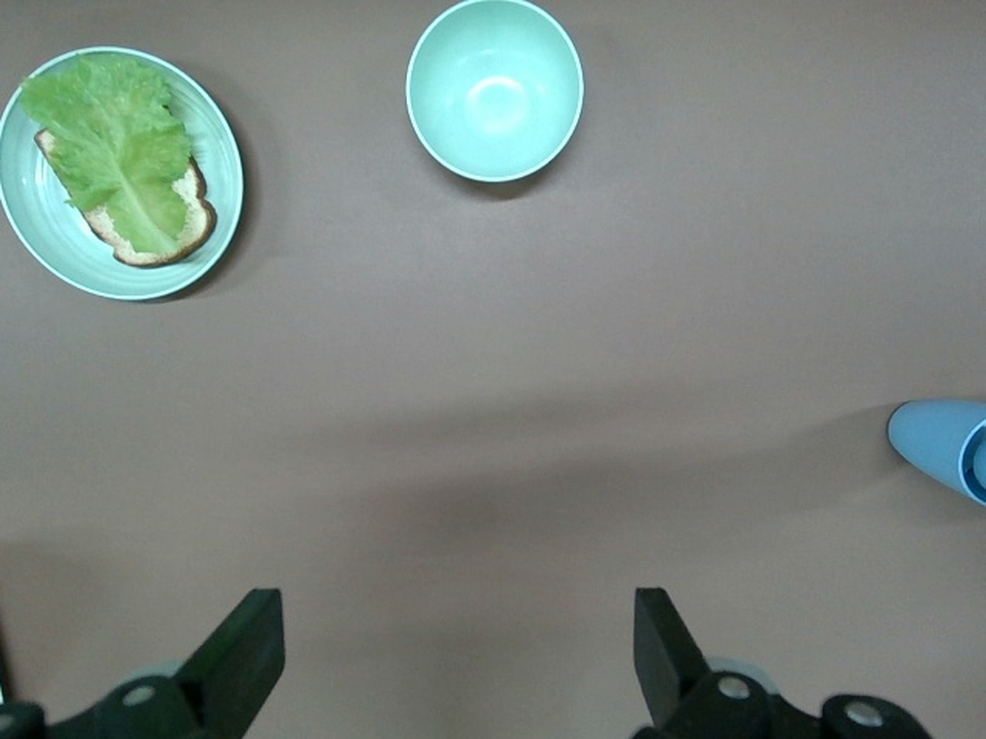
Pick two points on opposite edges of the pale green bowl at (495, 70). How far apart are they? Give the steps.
Real size ≈ 13.5 cm
Edges: (407, 90), (583, 90)
Apparent size = 583 − 407 = 176 px
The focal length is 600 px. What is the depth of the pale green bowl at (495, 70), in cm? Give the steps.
Depth = focal length × real size ÷ apparent size = 600 × 13.5 ÷ 176 = 46.0 cm
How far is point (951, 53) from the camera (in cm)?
50.0
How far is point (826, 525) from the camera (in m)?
0.564
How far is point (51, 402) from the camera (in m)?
0.540
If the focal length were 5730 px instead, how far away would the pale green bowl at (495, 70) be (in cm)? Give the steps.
Depth = focal length × real size ÷ apparent size = 5730 × 13.5 ÷ 176 = 439.5 cm
